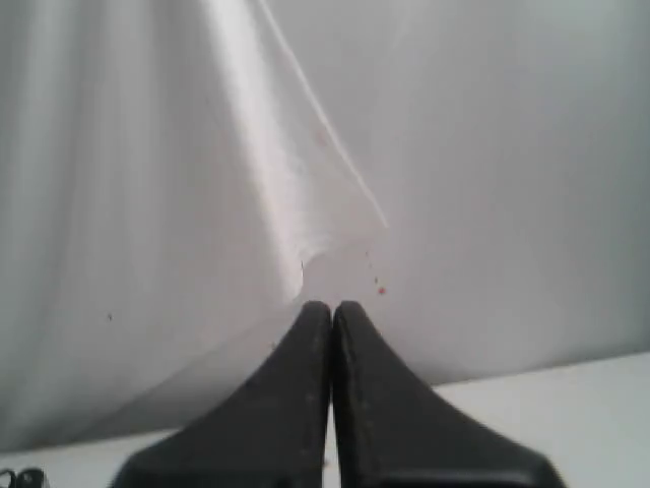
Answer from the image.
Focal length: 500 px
Is the distance from the camera to the point at (398, 332) greater than the distance to the point at (305, 355)?
Options: Yes | No
=> Yes
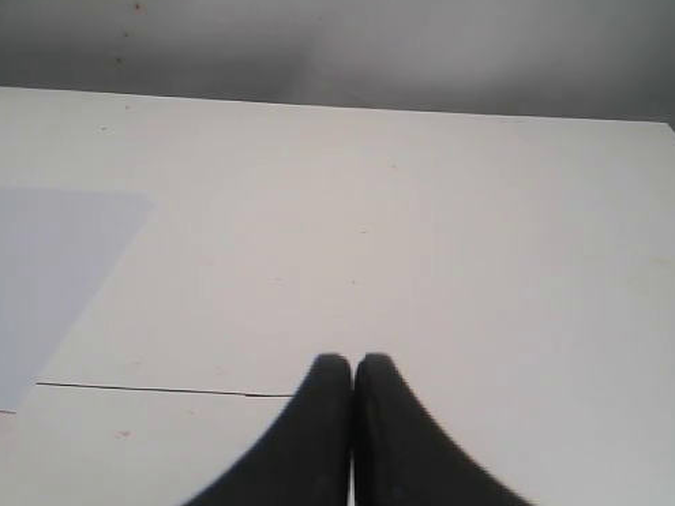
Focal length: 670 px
Is the distance from the camera to the point at (243, 117) greater than the distance to the point at (363, 310)?
Options: Yes | No
=> Yes
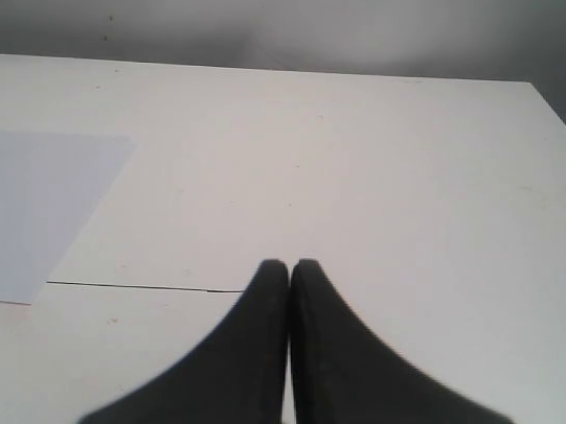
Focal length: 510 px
Is the distance from the camera to the point at (202, 83) greater than the distance to the point at (309, 64)?
Options: No | Yes
=> No
